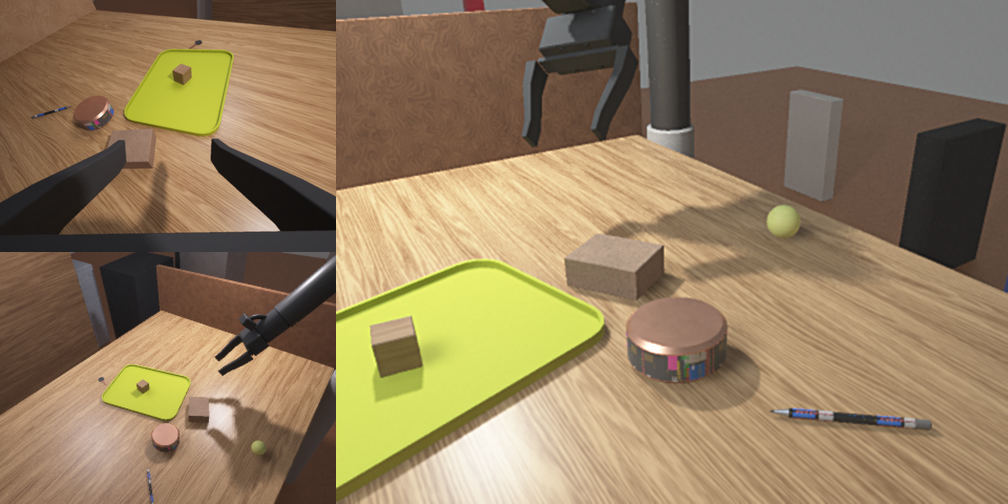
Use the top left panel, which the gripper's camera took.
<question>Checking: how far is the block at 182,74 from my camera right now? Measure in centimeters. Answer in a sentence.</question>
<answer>That's 35.9 cm.</answer>
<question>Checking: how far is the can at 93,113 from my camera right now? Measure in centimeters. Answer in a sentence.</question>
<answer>That's 33.6 cm.</answer>
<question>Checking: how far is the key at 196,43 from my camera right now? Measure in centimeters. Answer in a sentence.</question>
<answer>That's 48.6 cm.</answer>
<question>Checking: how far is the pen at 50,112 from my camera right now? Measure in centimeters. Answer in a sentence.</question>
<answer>That's 41.2 cm.</answer>
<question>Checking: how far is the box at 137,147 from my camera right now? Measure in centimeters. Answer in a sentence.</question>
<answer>That's 26.8 cm.</answer>
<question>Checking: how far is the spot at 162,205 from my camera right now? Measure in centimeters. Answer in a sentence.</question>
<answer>That's 23.8 cm.</answer>
